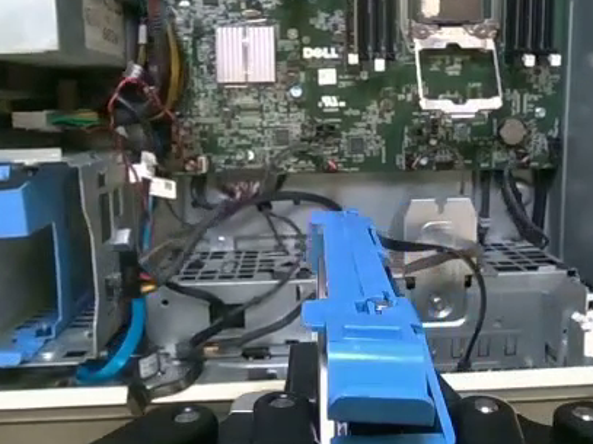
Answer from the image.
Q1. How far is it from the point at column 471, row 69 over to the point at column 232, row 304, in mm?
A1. 257 millimetres.

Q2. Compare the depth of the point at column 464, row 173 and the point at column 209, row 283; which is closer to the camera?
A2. The point at column 209, row 283.

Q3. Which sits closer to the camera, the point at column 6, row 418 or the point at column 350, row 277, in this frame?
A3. The point at column 350, row 277.

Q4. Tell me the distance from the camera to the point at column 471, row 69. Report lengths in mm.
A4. 445 millimetres.

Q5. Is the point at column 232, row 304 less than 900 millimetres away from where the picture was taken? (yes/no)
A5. Yes.

